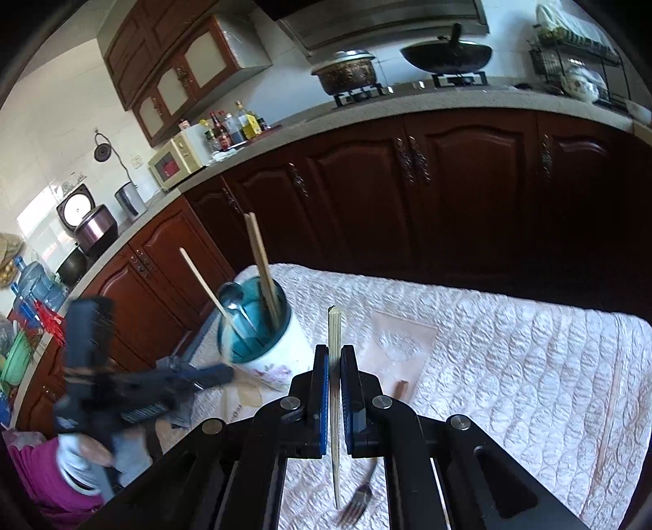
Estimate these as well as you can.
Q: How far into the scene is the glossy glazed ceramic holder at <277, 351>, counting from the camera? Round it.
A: Approximately 0.29 metres.
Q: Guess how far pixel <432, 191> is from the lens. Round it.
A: Approximately 0.69 metres.
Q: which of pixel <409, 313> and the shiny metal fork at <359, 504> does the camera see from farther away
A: Pixel <409, 313>.
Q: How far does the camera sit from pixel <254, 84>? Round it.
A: Approximately 1.06 metres.
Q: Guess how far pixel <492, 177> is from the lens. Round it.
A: Approximately 0.57 metres.
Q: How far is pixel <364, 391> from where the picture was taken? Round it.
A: Approximately 0.09 metres.
